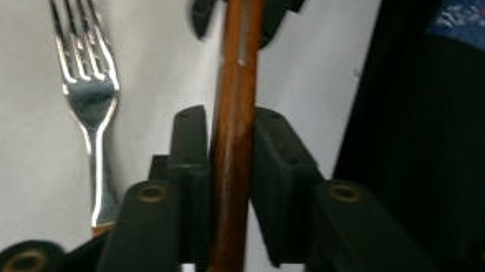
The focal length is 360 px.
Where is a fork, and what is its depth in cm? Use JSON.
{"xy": [88, 70], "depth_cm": 16.4}
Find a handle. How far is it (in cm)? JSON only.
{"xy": [234, 110], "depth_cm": 8.6}
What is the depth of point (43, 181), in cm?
15.5
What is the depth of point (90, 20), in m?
0.168
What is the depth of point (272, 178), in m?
0.074
